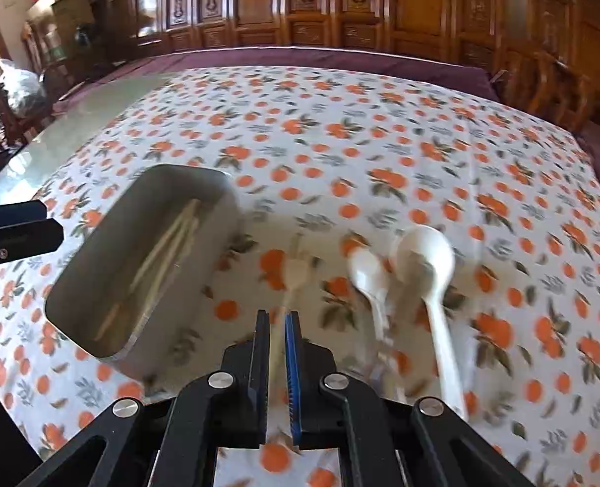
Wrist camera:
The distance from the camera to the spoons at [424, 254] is 10.4 in.
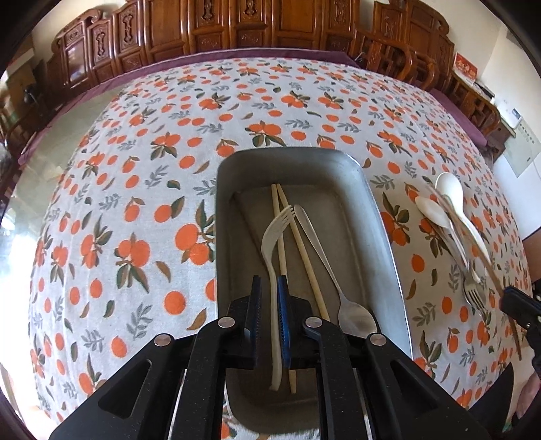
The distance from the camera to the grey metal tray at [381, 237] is 5.6 in.
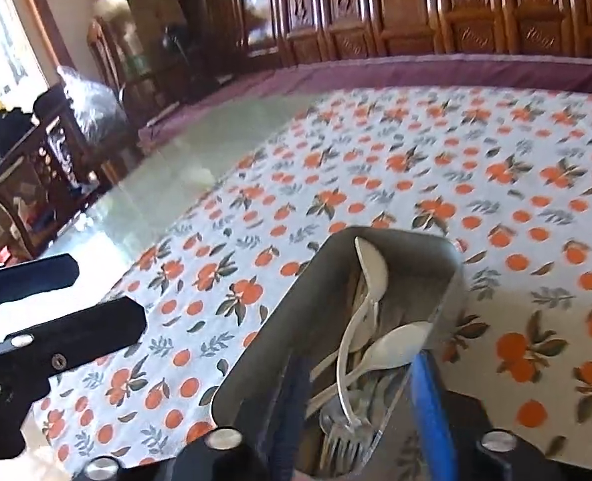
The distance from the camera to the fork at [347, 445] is 9.6 in.
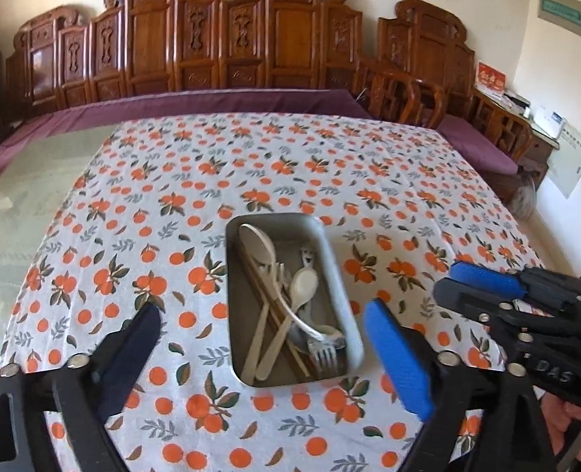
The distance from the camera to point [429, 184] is 21.7 in.
